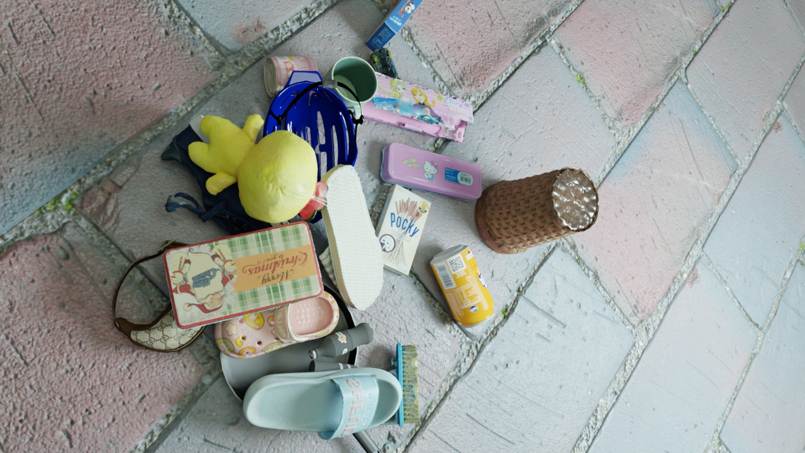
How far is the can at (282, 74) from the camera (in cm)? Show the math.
Edge pixels: (264, 88), (312, 59)
Real span across the line of sight: about 9.5 cm
Span in pixels = sqrt((312 - 264)^2 + (88 - 59)^2) = 56 px
Focal length: about 580 px
Distance = focal length * real span / span in pixels = 580 * 9.5 / 56 = 98.4 cm
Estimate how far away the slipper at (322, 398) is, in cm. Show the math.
Edge pixels: (242, 411), (401, 398)
Real span across the line of sight: about 24.0 cm
Span in pixels = sqrt((401 - 242)^2 + (411 - 398)^2) = 160 px
Distance = focal length * real span / span in pixels = 580 * 24.0 / 160 = 87.0 cm
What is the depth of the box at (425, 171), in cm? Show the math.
Edge pixels: (381, 160), (482, 183)
Real span across the line of sight: about 19.7 cm
Span in pixels = sqrt((482 - 381)^2 + (183 - 160)^2) = 104 px
Distance = focal length * real span / span in pixels = 580 * 19.7 / 104 = 109.9 cm
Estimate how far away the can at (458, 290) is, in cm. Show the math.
Edge pixels: (447, 248), (480, 324)
Real span across the line of sight: about 15.3 cm
Span in pixels = sqrt((480 - 447)^2 + (324 - 248)^2) = 83 px
Distance = focal length * real span / span in pixels = 580 * 15.3 / 83 = 106.9 cm
